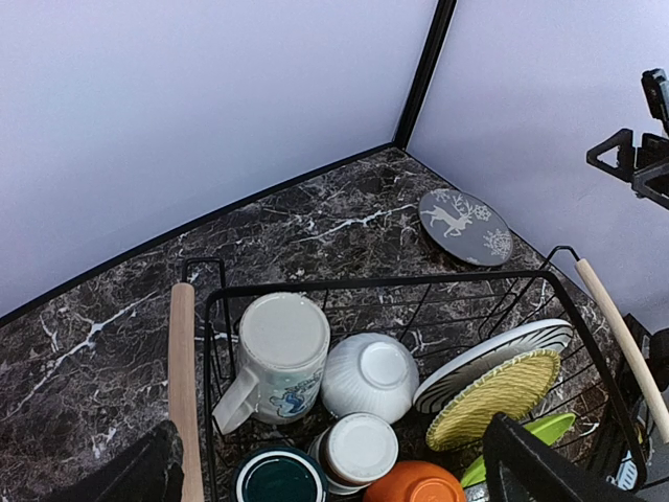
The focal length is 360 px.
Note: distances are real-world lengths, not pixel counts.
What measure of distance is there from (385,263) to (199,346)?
31.9 cm

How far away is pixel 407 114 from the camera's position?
2.780ft

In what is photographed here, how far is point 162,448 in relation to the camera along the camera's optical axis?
8.0 centimetres

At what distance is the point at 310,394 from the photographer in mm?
326

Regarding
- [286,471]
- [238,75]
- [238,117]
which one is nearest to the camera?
[286,471]

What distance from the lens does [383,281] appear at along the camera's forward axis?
1.167ft

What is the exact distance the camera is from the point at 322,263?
560mm

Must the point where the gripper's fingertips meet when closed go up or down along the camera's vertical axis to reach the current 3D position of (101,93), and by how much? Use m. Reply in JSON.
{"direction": "up", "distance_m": 0.243}

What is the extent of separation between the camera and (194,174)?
0.53 metres

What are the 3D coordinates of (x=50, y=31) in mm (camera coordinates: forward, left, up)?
(247, 287, 230)

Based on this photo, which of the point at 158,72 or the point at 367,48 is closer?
the point at 158,72

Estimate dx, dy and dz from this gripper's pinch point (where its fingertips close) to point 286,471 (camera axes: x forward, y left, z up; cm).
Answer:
(16.3, 3.4, -12.4)

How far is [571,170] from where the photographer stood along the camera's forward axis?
61.5 cm

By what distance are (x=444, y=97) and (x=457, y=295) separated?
1.619ft

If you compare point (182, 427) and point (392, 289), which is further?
point (392, 289)

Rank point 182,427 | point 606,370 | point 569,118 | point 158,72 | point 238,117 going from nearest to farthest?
point 182,427 → point 606,370 → point 158,72 → point 238,117 → point 569,118

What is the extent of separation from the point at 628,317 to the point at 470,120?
0.59 metres

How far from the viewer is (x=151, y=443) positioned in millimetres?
76

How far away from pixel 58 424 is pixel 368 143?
2.681 ft

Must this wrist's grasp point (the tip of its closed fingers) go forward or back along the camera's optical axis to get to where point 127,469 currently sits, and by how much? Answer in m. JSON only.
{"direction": "back", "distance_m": 0.029}

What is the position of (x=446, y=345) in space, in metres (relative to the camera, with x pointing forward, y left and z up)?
(0.493, -0.178, -0.136)

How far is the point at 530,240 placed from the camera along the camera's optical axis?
75.7cm

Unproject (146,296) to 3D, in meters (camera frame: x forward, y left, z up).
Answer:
(0.459, 0.250, -0.062)

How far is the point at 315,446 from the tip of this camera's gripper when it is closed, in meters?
0.26

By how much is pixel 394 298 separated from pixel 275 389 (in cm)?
29.4

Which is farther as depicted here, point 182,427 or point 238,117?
point 238,117

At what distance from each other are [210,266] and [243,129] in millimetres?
223
